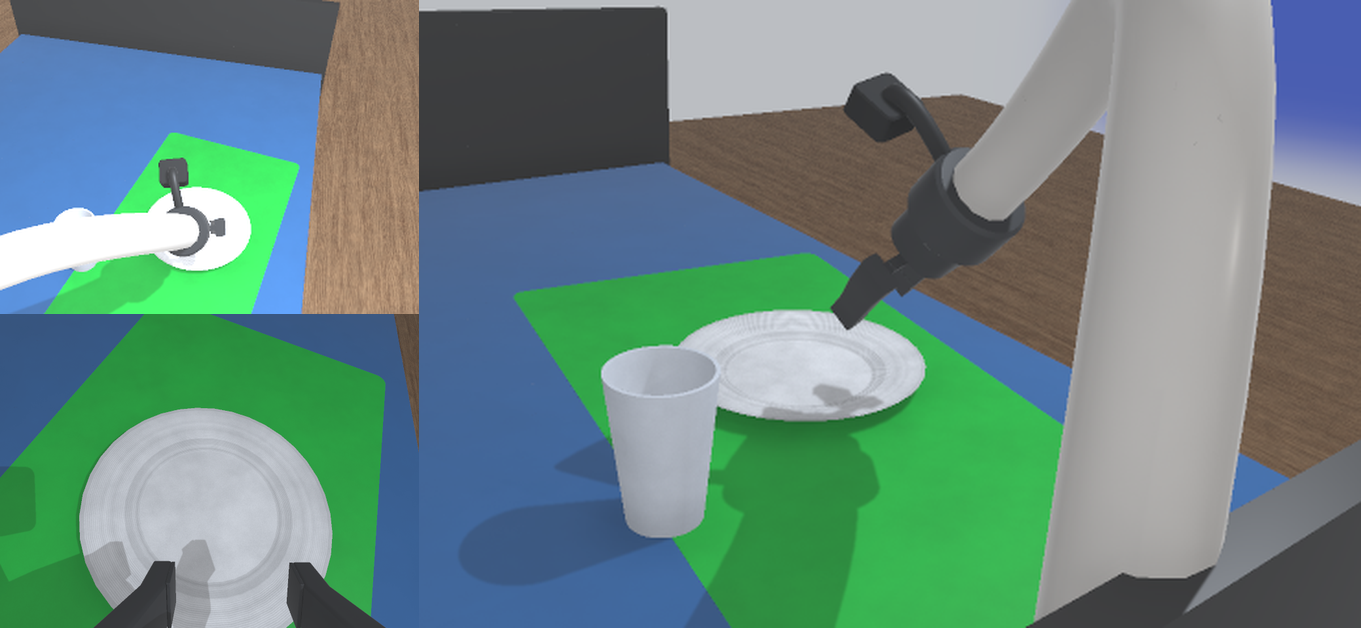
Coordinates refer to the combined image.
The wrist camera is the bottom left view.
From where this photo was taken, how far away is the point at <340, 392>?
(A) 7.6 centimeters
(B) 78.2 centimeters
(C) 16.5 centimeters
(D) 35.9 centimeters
D
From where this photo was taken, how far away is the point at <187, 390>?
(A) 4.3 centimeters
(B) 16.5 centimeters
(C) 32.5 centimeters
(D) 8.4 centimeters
C
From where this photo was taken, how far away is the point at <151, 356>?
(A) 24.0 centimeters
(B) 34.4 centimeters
B
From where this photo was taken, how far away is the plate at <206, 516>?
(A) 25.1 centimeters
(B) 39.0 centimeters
A
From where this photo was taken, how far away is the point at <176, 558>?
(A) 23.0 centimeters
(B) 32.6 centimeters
A
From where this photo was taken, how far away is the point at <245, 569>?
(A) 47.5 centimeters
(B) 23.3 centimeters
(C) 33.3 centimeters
B
